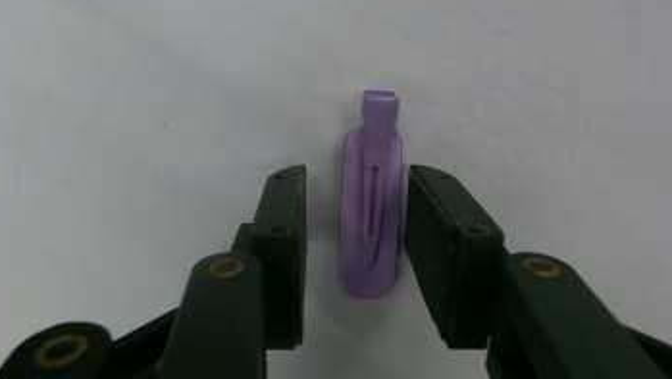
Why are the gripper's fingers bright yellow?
The gripper's fingers aren't bright yellow; they are a dark, nearly black colour.
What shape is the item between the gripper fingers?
Long and flat with rounded ends
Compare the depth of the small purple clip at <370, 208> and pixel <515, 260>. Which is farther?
small purple clip at <370, 208>
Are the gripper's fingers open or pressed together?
Open
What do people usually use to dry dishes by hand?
A tea towel
